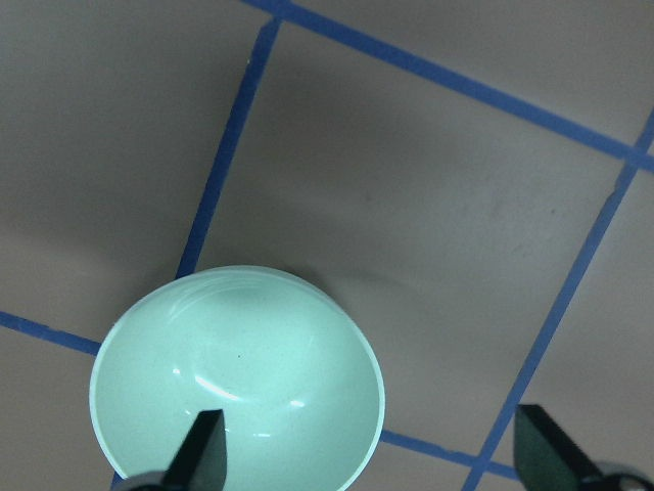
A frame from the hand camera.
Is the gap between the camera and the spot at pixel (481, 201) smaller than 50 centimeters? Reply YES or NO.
YES.
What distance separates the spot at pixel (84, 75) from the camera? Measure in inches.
10
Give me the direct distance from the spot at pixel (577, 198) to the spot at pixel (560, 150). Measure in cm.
3
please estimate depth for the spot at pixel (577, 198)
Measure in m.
0.29
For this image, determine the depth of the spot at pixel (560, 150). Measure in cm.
29
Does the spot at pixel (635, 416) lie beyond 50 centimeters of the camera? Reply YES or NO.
NO.
